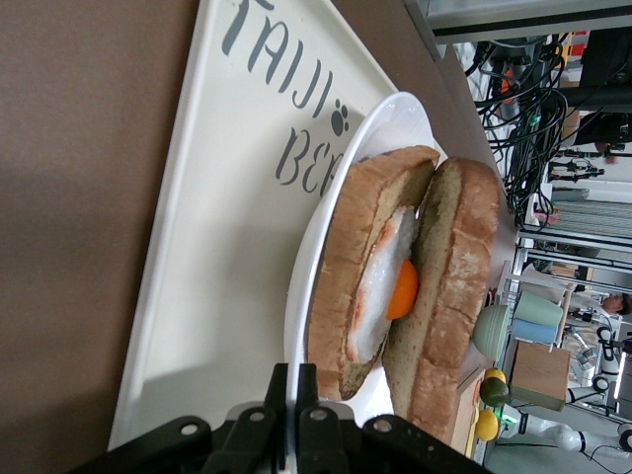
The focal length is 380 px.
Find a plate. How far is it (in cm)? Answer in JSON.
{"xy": [396, 123], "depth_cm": 19.7}
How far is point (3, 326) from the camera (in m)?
0.098
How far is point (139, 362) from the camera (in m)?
0.127
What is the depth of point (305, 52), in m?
0.182
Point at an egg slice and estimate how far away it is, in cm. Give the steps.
Position in the image: (391, 249)
Opposite edges: (359, 362), (402, 206)
Size in pixels = sqrt((402 - 359)^2 + (362 - 206)^2) = 162 px
True size: about 7.7 cm
Depth = focal length * true size / size in pixels = 380 * 7.7 / 162 = 18.1 cm
